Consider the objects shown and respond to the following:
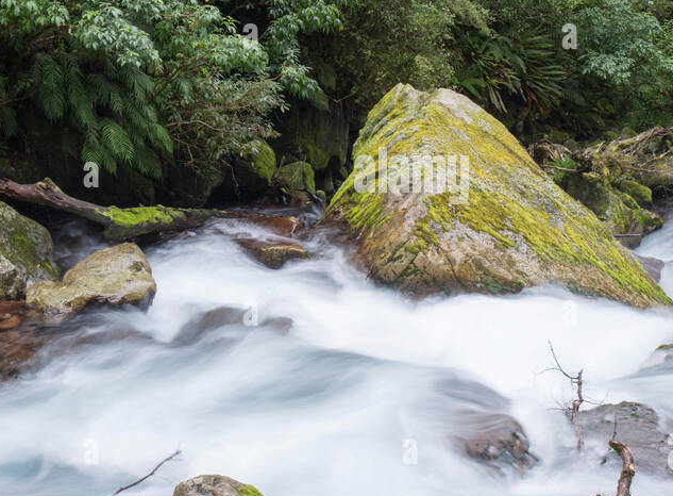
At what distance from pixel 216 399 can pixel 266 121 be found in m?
6.06

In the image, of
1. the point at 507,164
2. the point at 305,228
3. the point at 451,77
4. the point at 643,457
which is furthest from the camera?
the point at 451,77

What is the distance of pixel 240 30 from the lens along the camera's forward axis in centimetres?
1237

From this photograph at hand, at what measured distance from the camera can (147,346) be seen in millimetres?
8110

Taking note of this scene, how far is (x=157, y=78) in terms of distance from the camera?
10550 millimetres

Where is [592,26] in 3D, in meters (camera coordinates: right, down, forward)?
(4.92, -4.26, 14.57)

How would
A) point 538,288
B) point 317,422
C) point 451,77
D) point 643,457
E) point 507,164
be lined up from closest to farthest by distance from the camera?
point 643,457
point 317,422
point 538,288
point 507,164
point 451,77

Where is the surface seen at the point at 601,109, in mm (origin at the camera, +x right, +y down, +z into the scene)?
(5474, -2868, 15718)

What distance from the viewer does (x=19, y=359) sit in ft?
24.8

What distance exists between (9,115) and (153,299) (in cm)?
323

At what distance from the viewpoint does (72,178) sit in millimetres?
10987

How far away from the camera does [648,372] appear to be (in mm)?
6965

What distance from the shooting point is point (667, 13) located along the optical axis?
1563cm

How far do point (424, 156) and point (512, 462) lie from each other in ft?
13.3

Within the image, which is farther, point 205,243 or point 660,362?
point 205,243

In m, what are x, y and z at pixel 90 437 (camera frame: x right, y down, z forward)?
(-1.93, 1.50, 6.52)

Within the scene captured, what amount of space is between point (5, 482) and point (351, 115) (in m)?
9.34

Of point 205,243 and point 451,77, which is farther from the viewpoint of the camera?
point 451,77

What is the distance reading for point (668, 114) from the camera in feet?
52.6

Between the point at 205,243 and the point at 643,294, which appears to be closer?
the point at 643,294

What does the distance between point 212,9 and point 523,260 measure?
4.97 m

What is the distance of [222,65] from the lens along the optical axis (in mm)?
10067

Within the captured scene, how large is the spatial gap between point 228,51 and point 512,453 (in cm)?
626
